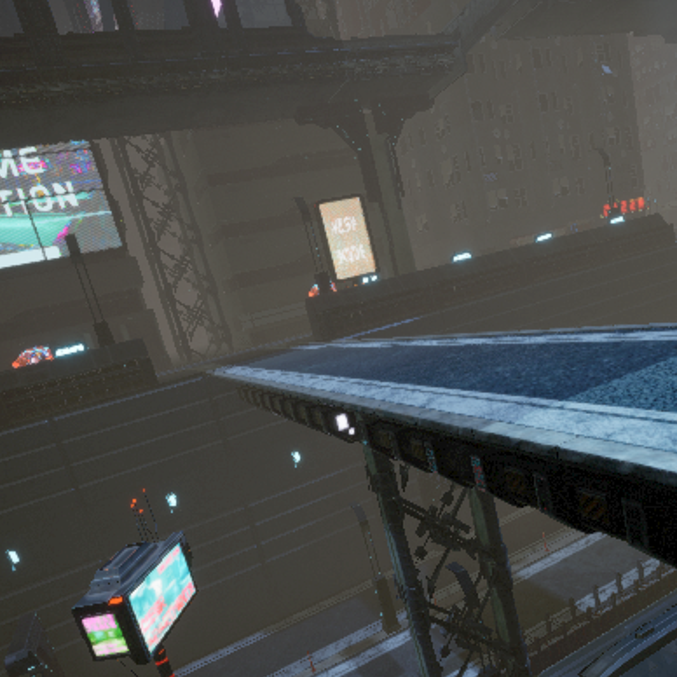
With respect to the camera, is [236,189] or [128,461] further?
[236,189]

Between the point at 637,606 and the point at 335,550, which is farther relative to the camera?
the point at 335,550

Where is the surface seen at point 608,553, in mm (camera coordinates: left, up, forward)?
(-12162, -9687, 23189)

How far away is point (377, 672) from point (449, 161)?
35837mm

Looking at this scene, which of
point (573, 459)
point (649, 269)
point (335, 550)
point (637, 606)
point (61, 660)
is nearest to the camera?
point (573, 459)

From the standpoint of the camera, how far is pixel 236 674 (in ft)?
70.8

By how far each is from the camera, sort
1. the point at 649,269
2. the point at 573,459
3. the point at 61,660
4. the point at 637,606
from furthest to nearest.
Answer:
the point at 649,269
the point at 61,660
the point at 637,606
the point at 573,459

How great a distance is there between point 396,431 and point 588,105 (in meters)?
44.4

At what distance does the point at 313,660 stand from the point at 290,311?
2165cm

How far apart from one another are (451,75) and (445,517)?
24.8m

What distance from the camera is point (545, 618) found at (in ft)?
60.5

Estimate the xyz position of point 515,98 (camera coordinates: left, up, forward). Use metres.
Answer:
(-13.39, 17.50, 44.07)

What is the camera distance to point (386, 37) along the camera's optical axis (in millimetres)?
28314

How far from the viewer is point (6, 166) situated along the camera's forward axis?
103 ft

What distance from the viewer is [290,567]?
2504cm

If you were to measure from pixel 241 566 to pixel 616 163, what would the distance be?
41.9 metres

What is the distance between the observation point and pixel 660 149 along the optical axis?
7858 centimetres

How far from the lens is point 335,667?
2037cm

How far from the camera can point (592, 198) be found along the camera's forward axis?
153 feet

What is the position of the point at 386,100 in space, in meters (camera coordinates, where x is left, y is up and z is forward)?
(-2.67, 12.22, 31.57)

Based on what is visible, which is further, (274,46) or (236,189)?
(236,189)

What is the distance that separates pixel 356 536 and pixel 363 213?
15852mm

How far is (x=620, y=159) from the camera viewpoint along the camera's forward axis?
45.9 metres
